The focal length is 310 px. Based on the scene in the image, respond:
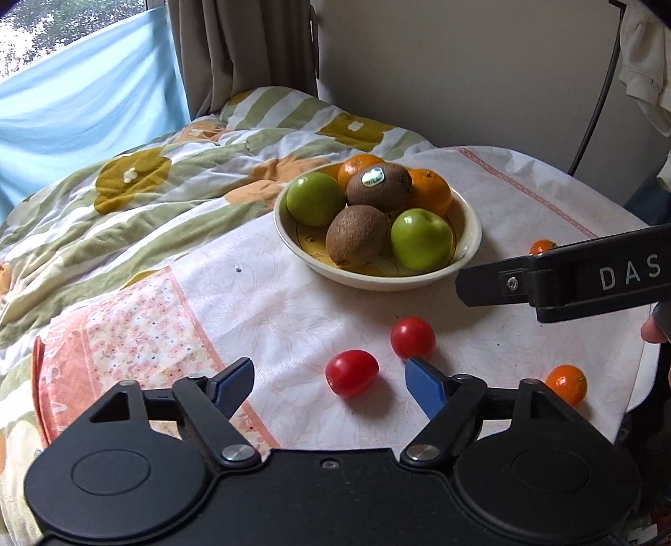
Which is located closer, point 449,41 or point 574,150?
point 574,150

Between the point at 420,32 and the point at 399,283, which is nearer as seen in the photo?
the point at 399,283

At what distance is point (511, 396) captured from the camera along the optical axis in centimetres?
8.5

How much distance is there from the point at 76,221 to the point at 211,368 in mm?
773

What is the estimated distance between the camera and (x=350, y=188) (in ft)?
0.92

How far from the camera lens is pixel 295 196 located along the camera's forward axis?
0.28m

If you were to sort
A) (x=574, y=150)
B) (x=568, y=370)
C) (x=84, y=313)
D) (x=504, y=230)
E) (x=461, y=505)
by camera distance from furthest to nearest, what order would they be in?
(x=574, y=150), (x=504, y=230), (x=84, y=313), (x=568, y=370), (x=461, y=505)

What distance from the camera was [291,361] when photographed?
22.2 cm

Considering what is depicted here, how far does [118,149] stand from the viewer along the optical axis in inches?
40.60

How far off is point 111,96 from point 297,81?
85.7 centimetres

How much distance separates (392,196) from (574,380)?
213 millimetres

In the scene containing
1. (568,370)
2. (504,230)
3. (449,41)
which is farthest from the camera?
(449,41)

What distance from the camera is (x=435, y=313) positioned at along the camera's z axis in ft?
0.81

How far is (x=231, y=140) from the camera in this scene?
33.52 inches

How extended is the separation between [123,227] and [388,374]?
0.69 m

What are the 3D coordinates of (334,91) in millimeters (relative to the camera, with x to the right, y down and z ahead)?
(16, -915, 1221)

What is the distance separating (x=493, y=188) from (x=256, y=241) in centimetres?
33.0

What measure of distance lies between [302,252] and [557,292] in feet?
0.62

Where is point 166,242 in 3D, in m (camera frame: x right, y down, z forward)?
(-0.335, -0.101, 0.569)

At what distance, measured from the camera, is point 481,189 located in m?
0.38

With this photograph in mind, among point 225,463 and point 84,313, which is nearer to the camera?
point 225,463

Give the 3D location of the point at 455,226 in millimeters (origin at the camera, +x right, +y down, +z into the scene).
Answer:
(130, -68, 302)

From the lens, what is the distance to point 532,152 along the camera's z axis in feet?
2.40
